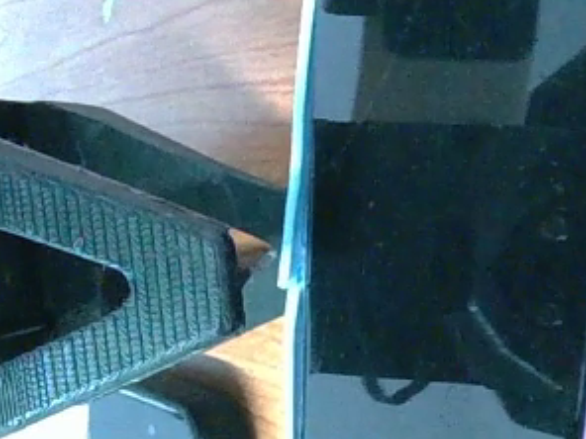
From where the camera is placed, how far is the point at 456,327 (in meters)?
0.102

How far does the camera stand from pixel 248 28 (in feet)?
0.581

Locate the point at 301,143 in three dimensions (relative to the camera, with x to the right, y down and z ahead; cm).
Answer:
(0.2, -1.3, 13.5)

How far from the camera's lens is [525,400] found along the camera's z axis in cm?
9.0

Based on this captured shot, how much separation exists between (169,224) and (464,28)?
0.156 ft

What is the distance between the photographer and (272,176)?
17.0cm

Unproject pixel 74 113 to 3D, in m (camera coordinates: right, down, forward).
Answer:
(-0.044, -0.021, 0.171)

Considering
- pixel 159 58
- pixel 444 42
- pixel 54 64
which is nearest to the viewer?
pixel 444 42

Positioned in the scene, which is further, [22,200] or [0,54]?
[0,54]

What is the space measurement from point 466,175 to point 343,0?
0.039m

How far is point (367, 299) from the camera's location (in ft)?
0.392

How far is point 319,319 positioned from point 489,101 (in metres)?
0.051

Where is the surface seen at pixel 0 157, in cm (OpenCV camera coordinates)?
(-4.0, -0.8, 11.7)

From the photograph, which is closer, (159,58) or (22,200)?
(22,200)

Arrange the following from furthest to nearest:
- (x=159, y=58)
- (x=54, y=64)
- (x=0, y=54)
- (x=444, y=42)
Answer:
(x=0, y=54) → (x=54, y=64) → (x=159, y=58) → (x=444, y=42)

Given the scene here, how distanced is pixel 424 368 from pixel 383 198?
2.6 cm

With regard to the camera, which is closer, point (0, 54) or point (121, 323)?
point (121, 323)

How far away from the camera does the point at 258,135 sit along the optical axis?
17.4 centimetres

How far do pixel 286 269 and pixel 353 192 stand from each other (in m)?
0.023

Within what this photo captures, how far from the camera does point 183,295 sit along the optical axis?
0.110 m

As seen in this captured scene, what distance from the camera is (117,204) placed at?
11.2cm

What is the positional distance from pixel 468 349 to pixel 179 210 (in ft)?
0.147

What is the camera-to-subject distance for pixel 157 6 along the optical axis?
21.4 cm
